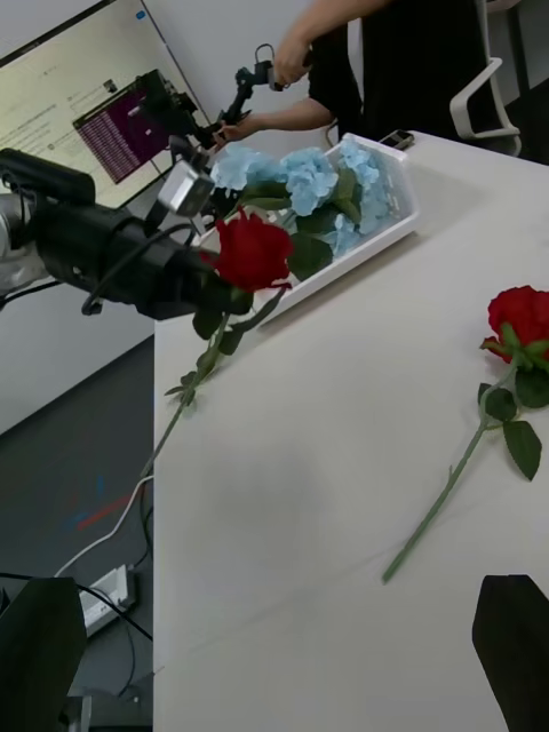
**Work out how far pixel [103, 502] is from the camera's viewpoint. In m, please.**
1.95 meters

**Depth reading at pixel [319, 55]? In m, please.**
1.22 meters

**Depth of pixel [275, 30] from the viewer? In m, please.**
2.02 meters

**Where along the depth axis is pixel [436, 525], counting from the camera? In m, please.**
0.39 meters

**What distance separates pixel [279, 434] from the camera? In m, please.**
0.57 meters

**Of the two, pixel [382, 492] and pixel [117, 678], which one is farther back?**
Pixel [117, 678]

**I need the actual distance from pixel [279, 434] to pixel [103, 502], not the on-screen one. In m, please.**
1.64 meters

